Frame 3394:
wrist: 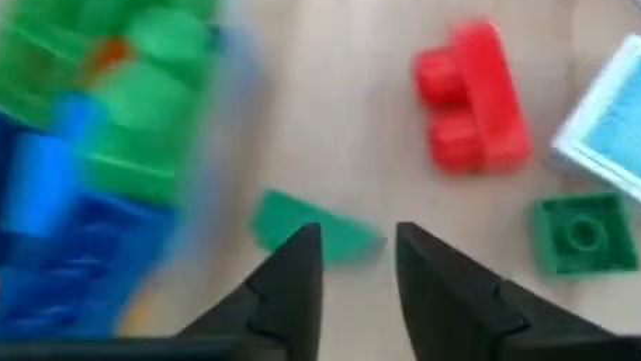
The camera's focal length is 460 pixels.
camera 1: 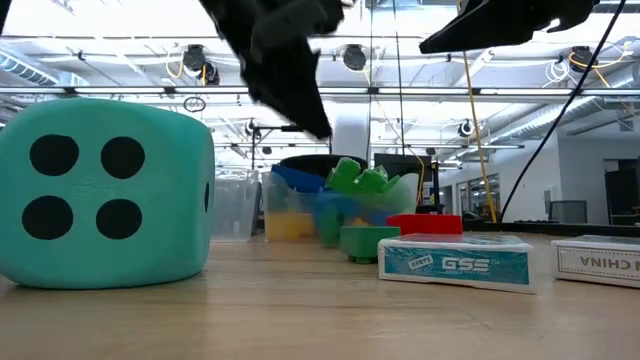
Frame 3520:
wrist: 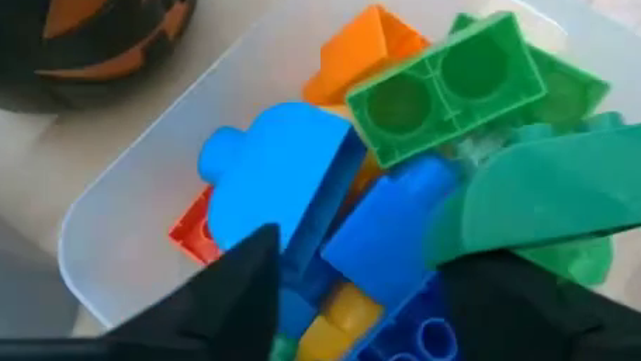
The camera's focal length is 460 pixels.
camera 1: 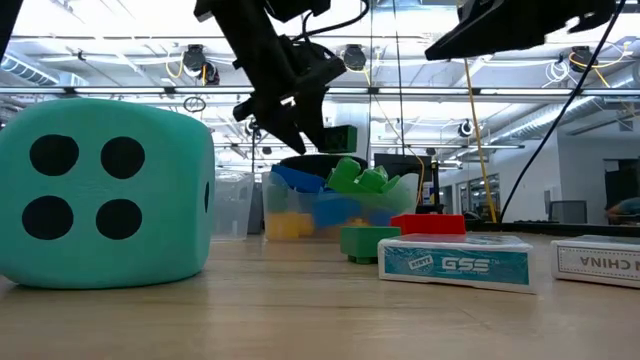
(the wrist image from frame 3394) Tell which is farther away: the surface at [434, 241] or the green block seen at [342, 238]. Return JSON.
{"answer": "green block seen at [342, 238]"}
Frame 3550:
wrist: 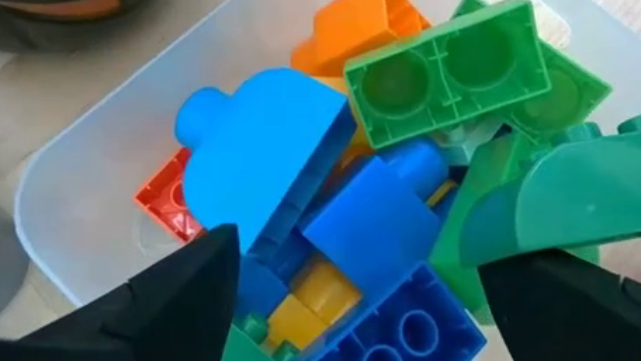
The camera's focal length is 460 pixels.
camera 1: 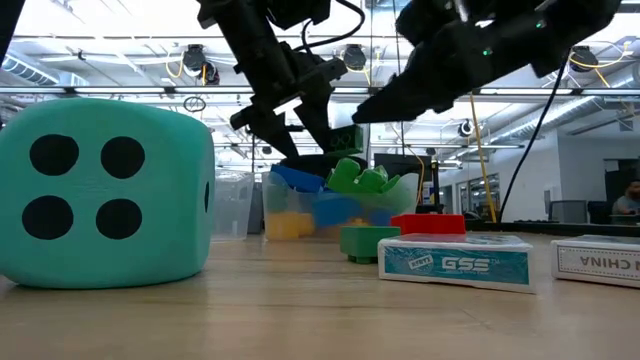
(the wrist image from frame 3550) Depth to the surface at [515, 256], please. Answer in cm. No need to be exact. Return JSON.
{"answer_cm": 9}
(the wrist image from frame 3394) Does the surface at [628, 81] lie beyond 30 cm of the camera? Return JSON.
{"answer": false}
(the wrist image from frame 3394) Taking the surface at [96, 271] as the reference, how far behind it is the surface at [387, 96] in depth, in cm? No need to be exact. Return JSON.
{"answer_cm": 8}
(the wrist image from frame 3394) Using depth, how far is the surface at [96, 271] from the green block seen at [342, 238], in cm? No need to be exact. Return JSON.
{"answer_cm": 10}
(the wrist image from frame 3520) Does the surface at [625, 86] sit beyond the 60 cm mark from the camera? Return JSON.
{"answer": false}
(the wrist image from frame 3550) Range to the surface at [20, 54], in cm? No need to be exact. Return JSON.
{"answer_cm": 22}
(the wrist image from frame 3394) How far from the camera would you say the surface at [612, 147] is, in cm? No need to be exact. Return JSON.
{"answer_cm": 18}
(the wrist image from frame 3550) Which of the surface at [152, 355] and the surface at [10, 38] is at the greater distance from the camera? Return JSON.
{"answer": "surface at [10, 38]"}
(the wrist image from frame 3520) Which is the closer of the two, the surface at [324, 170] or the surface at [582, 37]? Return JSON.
{"answer": "surface at [324, 170]"}
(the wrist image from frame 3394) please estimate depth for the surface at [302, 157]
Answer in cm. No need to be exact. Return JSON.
{"answer_cm": 22}
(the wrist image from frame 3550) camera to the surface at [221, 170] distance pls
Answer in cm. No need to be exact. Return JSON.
{"answer_cm": 15}
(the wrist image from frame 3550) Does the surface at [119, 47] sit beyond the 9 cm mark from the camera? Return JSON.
{"answer": true}
